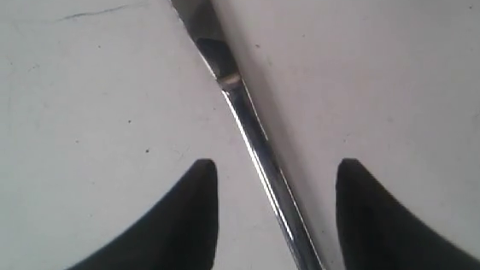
What lateral correction lines the TCP up with the knife at (214, 54)?
A: 26 millimeters to the right
B: 26 millimeters to the left
B

in gripper-cam coordinates, is the knife at (214, 54) an up move or a down move?
A: up
B: down
A

Would the hand remain short of the knife at (214, 54) following a 46 millimeters forward move along its axis?
A: Yes
B: No
A

